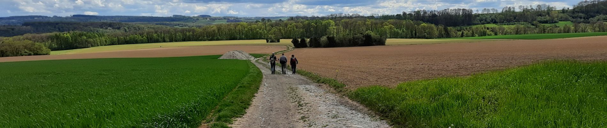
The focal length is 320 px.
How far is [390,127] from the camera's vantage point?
326 inches

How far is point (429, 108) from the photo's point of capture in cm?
876

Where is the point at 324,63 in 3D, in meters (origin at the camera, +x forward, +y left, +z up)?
(38.91, -2.57, 0.02)

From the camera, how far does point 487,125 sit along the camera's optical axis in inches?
273

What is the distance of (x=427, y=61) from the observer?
111 ft

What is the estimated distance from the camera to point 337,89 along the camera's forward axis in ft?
51.5

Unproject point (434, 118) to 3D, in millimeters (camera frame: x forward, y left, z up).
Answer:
(7938, -3281, -1363)

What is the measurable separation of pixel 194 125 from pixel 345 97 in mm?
6647

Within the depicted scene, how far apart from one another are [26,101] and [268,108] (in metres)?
9.38

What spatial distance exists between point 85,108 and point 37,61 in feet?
243

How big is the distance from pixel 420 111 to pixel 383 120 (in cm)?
105

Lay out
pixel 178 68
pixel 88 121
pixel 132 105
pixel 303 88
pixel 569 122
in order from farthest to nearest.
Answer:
pixel 178 68 > pixel 303 88 > pixel 132 105 > pixel 88 121 > pixel 569 122

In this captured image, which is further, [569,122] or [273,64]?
[273,64]

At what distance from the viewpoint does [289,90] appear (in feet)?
55.1

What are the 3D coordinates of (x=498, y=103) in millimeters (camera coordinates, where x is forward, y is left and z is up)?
(8633, -5298, -1082)

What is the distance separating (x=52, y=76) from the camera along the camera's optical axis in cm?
2791

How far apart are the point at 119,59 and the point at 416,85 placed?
2693 inches

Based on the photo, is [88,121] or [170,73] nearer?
[88,121]

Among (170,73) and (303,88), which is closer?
(303,88)

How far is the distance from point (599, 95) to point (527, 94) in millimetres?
1540

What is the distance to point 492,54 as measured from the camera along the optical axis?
41.9 m

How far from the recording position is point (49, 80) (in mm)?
23625

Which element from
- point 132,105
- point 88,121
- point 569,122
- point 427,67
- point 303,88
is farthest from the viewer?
point 427,67
